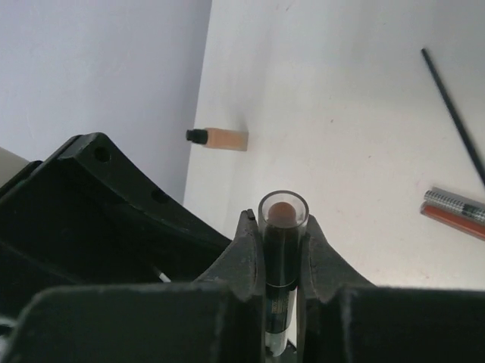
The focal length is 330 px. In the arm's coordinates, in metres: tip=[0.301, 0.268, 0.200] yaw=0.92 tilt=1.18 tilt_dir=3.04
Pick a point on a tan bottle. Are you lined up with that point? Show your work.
Tan bottle: pixel (213, 138)
Where the gripper would land, going straight down: (463, 205)
Error right in the image ≈ -0.342 m
Error up in the image ≈ 0.090 m
Image right, in the arm's axes = (cos(yaw), sin(yaw)) = (cos(0.92), sin(0.92)) = (0.606, 0.796)
Image up, in the arm's axes = (-sin(yaw), cos(yaw)) = (-0.796, 0.606)
Move = error right × image right + error up × image up = -0.342 × (0.606, 0.796) + 0.090 × (-0.796, 0.606) = (-0.279, -0.218) m
Target = tip + move = (0.301, 0.268) + (-0.279, -0.218) = (0.022, 0.050) m
Length of the move = √((-0.279)² + (-0.218)²) = 0.354 m
Lined up (within 0.02 m)? 0.354 ≥ 0.02, so no
